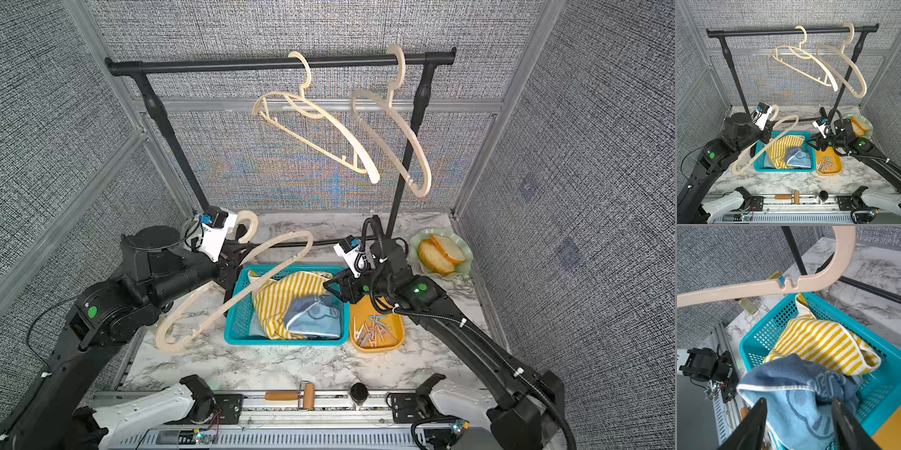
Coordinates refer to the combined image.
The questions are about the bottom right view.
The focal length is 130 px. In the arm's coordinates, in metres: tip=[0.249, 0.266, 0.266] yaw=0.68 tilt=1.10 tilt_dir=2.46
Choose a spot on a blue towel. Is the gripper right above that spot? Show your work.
Blue towel: at (795, 379)
Spot straight below the gripper: (839, 419)
Gap right in the picture ≈ -0.048 m
Gap up in the picture ≈ 0.049 m
Picture right, in the arm's axes = (cos(yaw), sin(yaw)) = (cos(0.68), sin(0.68)) = (0.778, 0.629)
Picture up, in the arm's axes = (-sin(yaw), cos(yaw)) = (-0.629, 0.778)
Move = gap right * picture right + gap up * picture up = -0.048 * (0.778, 0.629) + 0.049 * (-0.629, 0.778) = (-0.068, 0.008) m
Target = tip + move = (0.249, 0.266) + (-0.068, 0.008) = (0.181, 0.274) m
Length of the move = sqrt((-0.068)^2 + 0.008^2) = 0.068 m
Lined up (within 0.02 m)? 0.068 >= 0.02, so no
